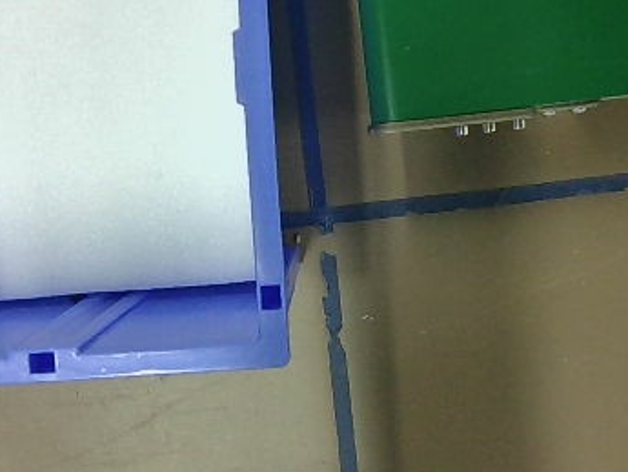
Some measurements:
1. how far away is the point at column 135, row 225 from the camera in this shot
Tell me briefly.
45.3 cm or so.
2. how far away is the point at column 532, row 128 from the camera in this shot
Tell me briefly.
47.8 cm or so.
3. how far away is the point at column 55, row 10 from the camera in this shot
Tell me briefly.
44.6 cm or so.
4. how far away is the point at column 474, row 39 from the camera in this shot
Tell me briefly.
40.6 cm or so.
